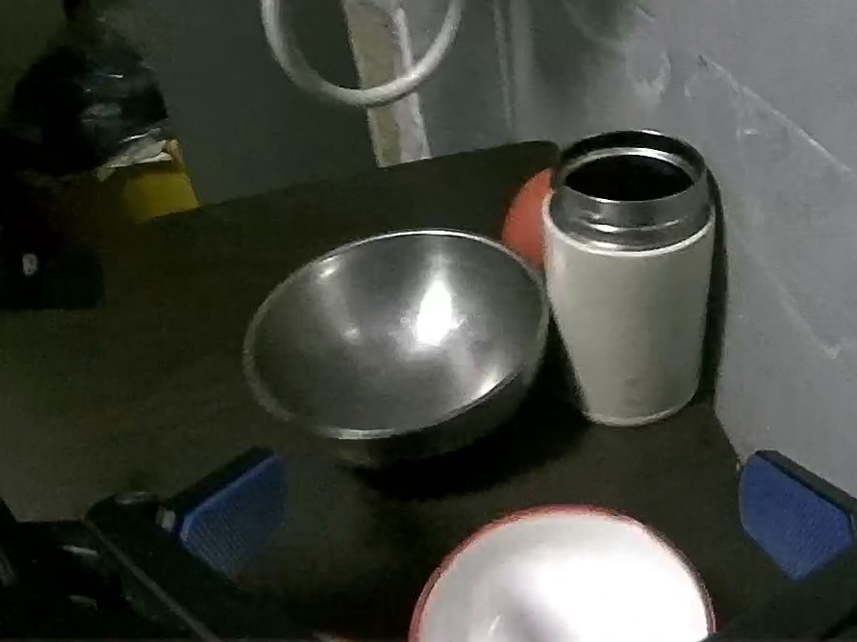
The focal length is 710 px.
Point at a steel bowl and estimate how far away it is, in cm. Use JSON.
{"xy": [399, 347], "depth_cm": 31.9}
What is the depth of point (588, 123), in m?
0.424
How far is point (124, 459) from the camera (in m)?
0.299
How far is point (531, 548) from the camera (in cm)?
21.8
